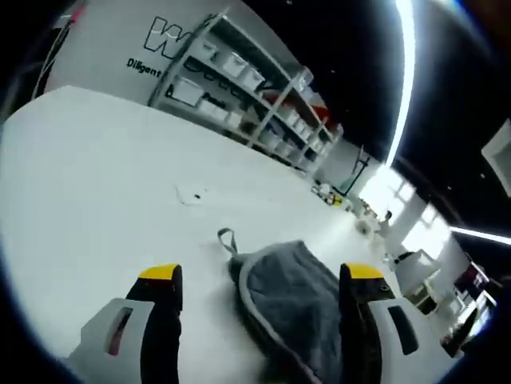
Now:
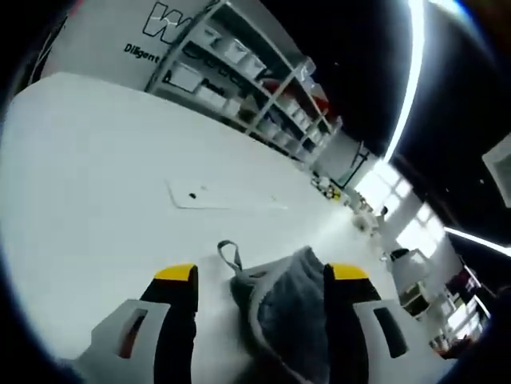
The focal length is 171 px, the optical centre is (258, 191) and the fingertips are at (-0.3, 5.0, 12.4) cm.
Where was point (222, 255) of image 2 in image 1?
[221, 241]
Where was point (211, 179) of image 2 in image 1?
[212, 182]
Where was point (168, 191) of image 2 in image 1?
[175, 191]
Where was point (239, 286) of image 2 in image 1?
[235, 266]
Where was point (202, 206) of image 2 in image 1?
[203, 203]
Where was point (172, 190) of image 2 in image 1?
[178, 189]
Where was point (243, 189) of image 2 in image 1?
[241, 190]
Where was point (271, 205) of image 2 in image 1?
[269, 204]
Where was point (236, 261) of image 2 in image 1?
[232, 244]
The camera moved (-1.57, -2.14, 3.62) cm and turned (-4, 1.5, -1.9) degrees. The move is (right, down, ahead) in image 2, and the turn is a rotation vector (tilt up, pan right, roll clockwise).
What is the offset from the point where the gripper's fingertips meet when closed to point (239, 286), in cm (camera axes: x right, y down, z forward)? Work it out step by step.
Match in image 1: (235, 266)
Lens distortion: too large to triangulate
Depth ≈ 14.7 cm
Right of the camera ≈ -1.9 cm
Down from the camera ≈ 9.2 cm
From the fingertips = (right, down, depth) - fingertips = (-1.9, 9.2, 14.7) - (-0.3, 5.0, 12.4) = (-1.6, 4.2, 2.3) cm
Between the fingers? no
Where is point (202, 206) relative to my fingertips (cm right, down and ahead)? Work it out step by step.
Match in image 1: (203, 203)
Lens distortion: small
Corrected for the turn = (203, 203) rotated by (4, -1.5, 1.9) degrees = (198, 189)
Parallax in y = 189 - 206 = -17 px
Pixels from centre = 189 - 191 = -2 px
Depth = (focal length * move down - pixels from centre * move ahead) / parallax = (171 * (-2.14) - (-2) * 3.62) / (-17) = (-365.94 - (-7.24)) / (-17) = -358.7 / (-17) = 21.1 cm
Right of the camera ≈ -7.2 cm
Down from the camera ≈ 1.8 cm
From the fingertips = (right, down, depth) - fingertips = (-7.2, 1.8, 21.1) - (-0.3, 5.0, 12.4) = (-6.9, -3.2, 8.7) cm
Between the fingers? no
